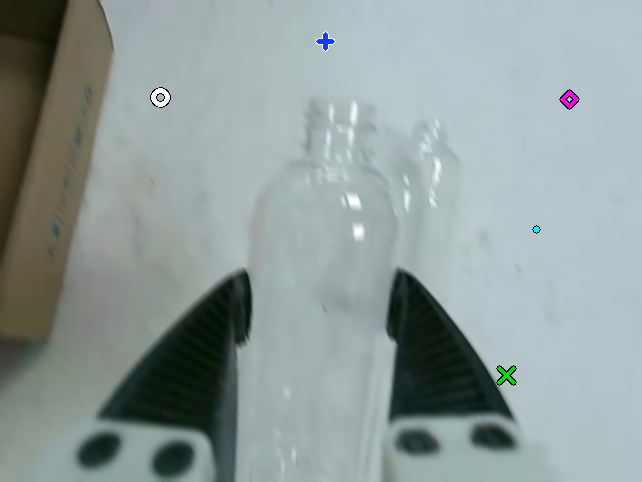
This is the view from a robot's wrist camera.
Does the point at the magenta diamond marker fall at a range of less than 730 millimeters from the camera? yes
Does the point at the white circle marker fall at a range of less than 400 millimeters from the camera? yes
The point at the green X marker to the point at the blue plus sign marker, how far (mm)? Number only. 223
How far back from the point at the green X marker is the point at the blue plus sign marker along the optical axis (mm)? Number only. 37
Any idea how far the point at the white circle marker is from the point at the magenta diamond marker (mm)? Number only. 263
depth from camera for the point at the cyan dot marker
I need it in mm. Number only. 275
